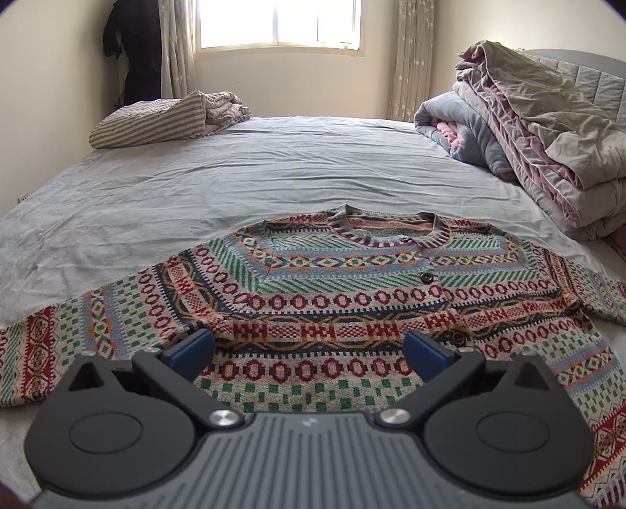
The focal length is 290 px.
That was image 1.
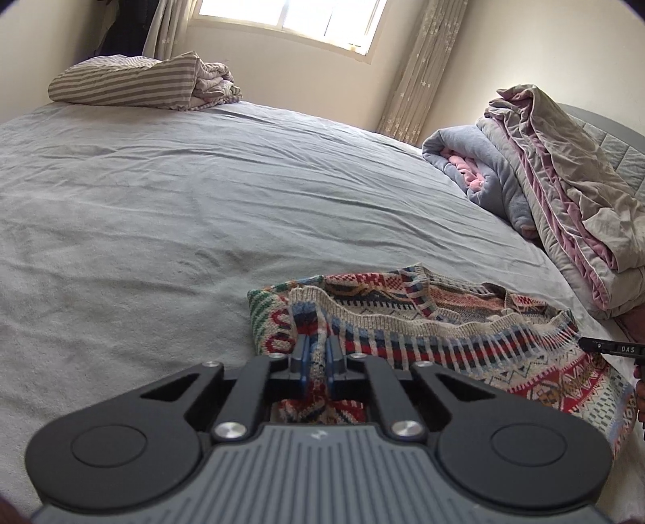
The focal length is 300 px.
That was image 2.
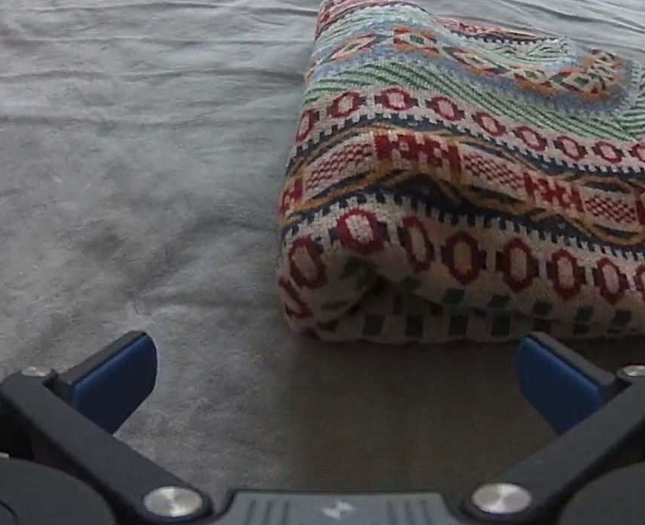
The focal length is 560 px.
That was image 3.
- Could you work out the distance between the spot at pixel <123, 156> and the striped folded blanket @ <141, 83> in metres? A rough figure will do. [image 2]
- 0.4 metres
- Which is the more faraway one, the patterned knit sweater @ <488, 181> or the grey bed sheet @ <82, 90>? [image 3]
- the grey bed sheet
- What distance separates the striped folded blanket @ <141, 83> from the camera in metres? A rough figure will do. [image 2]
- 0.6 metres
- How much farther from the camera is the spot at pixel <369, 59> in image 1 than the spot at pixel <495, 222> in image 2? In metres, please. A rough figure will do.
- 1.2 metres
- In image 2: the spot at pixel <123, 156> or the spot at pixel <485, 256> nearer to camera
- the spot at pixel <123, 156>
